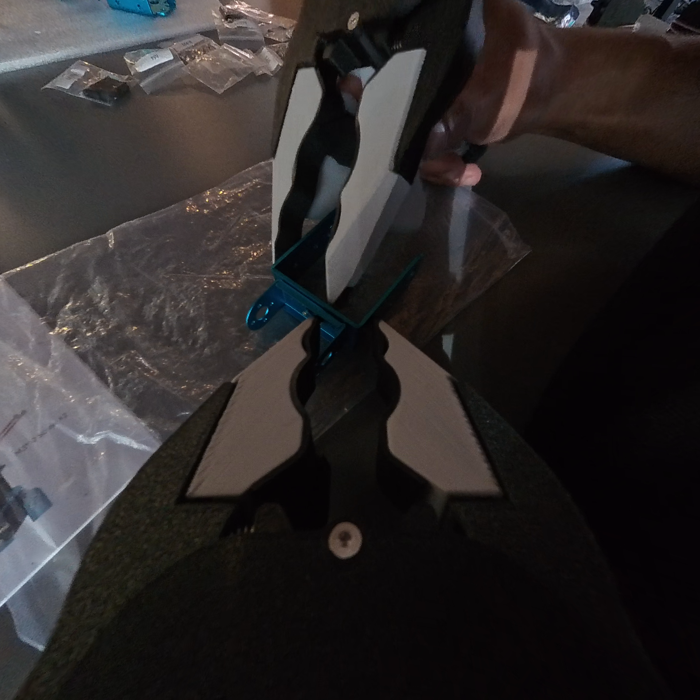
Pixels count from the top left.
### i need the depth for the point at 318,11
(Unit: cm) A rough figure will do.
~13 cm.

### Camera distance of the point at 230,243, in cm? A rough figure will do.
~18 cm.

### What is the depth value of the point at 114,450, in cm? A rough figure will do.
~13 cm.

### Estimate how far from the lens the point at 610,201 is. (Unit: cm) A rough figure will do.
~23 cm.

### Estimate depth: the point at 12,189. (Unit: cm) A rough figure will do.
~19 cm.

